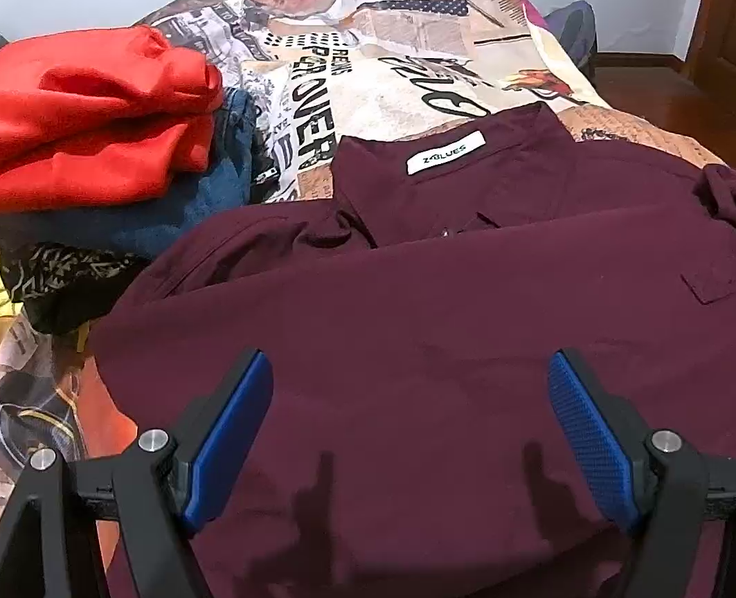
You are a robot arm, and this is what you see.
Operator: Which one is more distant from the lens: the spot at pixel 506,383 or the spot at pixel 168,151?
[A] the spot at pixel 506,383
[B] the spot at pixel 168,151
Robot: B
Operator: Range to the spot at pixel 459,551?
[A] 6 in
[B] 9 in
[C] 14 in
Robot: A
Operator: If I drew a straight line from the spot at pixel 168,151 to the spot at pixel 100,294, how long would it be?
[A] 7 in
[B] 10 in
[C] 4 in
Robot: A
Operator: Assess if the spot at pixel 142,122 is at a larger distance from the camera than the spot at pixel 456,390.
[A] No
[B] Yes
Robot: B
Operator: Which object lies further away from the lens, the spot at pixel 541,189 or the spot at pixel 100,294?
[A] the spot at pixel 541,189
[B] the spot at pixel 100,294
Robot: B
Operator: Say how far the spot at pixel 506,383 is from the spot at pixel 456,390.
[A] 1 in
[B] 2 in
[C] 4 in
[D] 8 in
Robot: A
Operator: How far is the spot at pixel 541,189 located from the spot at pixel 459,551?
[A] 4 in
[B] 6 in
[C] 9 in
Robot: C
